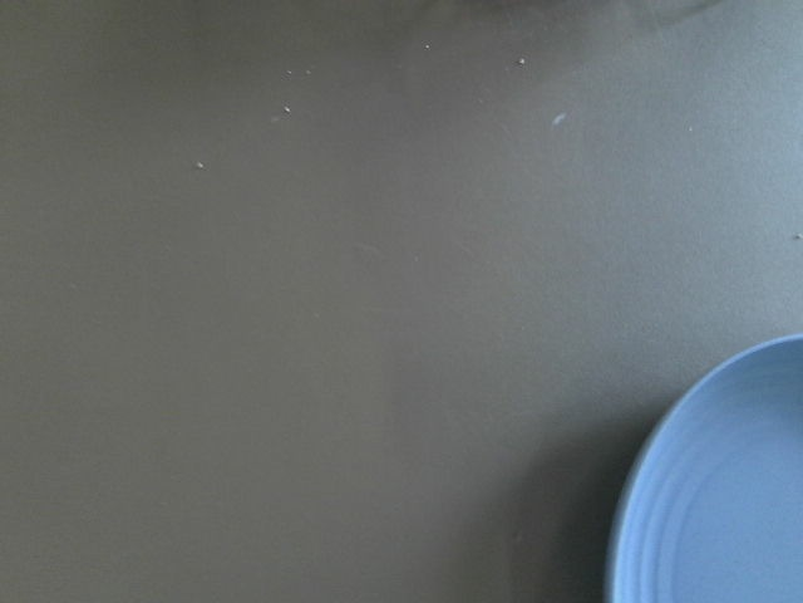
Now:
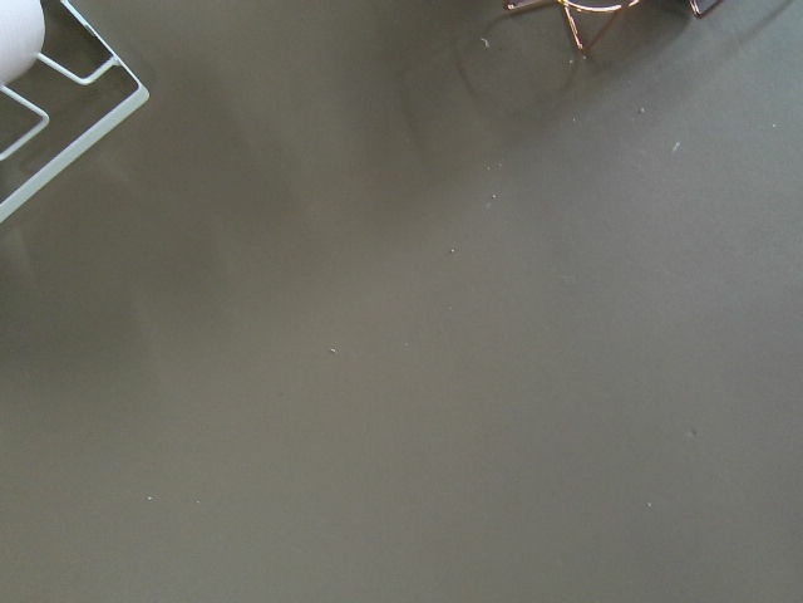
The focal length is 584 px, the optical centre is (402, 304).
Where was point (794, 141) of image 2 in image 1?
[714, 154]
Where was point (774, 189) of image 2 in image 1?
[682, 205]
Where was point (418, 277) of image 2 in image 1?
[134, 188]
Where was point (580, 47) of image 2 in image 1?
out of view
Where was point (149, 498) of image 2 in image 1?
out of view
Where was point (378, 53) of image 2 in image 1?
out of view
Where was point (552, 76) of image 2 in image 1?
out of view
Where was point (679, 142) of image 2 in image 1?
[564, 113]
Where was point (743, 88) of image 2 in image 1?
[656, 74]
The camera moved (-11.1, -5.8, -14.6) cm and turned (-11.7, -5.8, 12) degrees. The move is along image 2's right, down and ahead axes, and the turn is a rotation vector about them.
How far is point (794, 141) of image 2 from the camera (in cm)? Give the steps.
Same point in image 1: (714, 154)
Lens distortion: small
Without the rotation = (714, 154) rotated by (11.7, 5.8, -12) degrees = (770, -77)
Shift in y = -77 - 141 = -218 px
Pixels from centre = -77 - 304 = -381 px
Depth = (focal length * move down - pixels from centre * move ahead) / shift = (584 * (-5.8) - (-381) * (-14.6)) / (-218) = (-3387.2 - 5562.6) / (-218) = -8949.8 / (-218) = 41.1 cm
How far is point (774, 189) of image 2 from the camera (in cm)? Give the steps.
Same point in image 1: (682, 205)
Lens distortion: small
Without the rotation = (682, 205) rotated by (11.7, 5.8, -12) degrees = (738, -5)
Shift in y = -5 - 189 = -194 px
Pixels from centre = -5 - 304 = -309 px
Depth = (focal length * move down - pixels from centre * move ahead) / shift = (584 * (-5.8) - (-309) * (-14.6)) / (-194) = (-3387.2 - 4511.4) / (-194) = -7898.6 / (-194) = 40.7 cm
